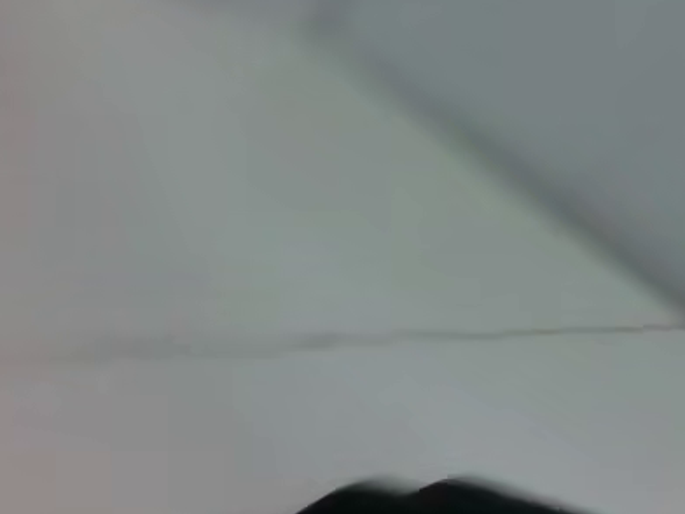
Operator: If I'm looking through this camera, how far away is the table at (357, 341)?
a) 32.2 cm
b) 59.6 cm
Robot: b)
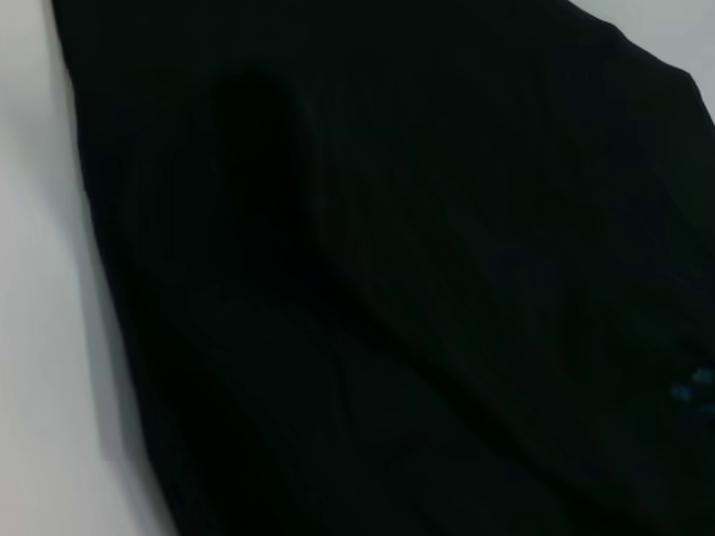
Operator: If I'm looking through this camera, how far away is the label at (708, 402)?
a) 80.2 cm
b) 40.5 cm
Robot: b)
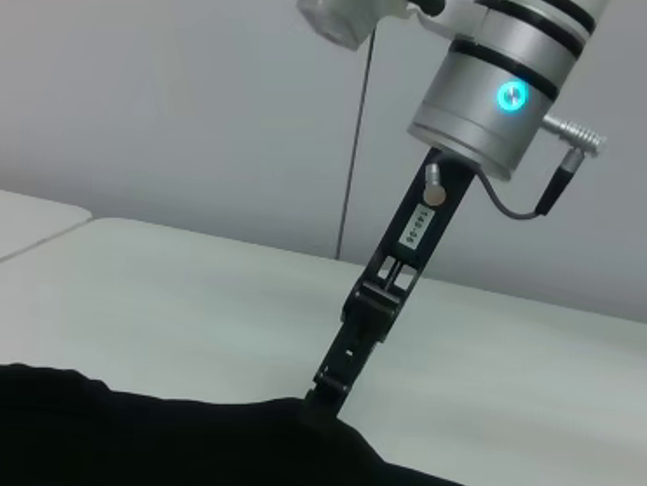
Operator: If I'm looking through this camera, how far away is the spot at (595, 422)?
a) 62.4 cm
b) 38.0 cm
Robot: a)
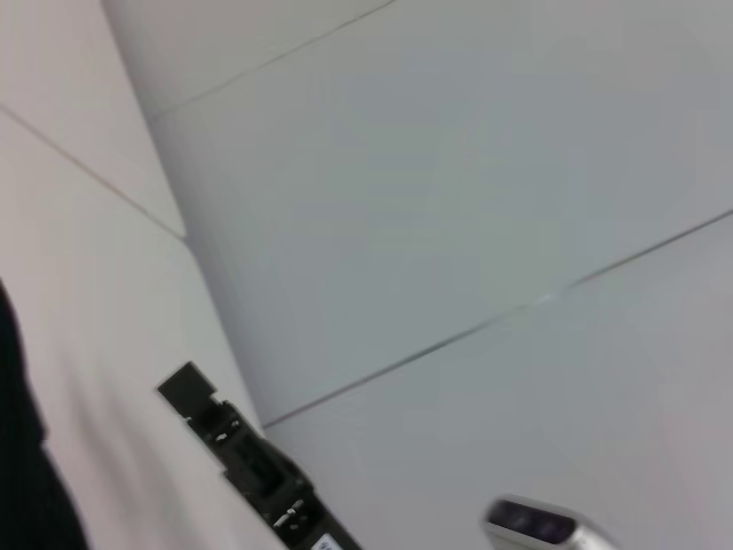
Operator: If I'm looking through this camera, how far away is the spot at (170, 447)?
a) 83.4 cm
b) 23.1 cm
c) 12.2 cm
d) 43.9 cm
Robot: d)
